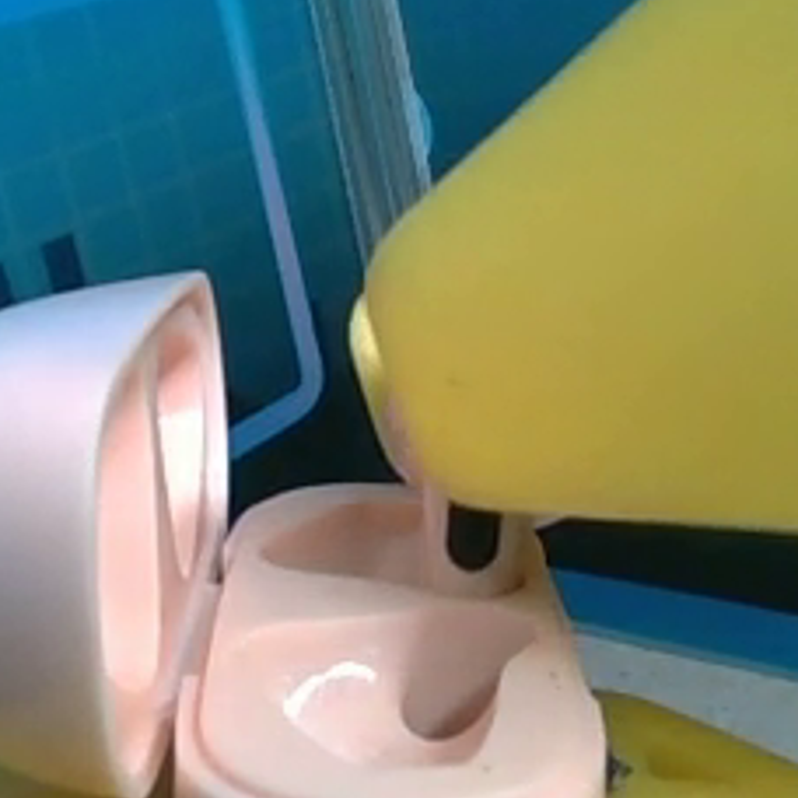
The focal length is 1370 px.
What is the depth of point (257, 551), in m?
0.079
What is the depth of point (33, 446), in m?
0.064
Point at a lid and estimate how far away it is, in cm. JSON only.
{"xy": [36, 463], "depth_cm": 6.3}
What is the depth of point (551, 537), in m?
0.871
